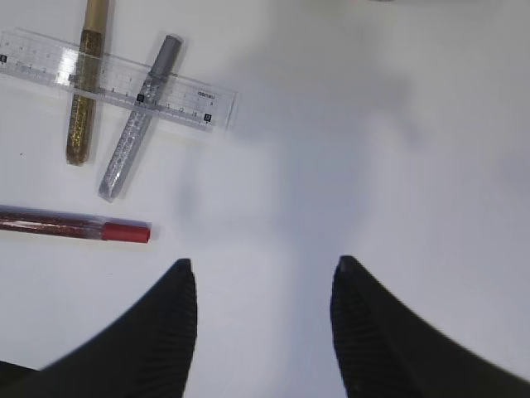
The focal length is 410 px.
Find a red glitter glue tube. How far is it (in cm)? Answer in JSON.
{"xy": [74, 225], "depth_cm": 30.5}
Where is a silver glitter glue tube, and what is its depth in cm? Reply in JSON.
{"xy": [137, 128], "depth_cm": 30.5}
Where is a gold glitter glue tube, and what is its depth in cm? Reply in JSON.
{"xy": [86, 92], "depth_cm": 29.9}
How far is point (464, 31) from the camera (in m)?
0.315
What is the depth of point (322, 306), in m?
0.326
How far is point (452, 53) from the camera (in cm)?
31.6
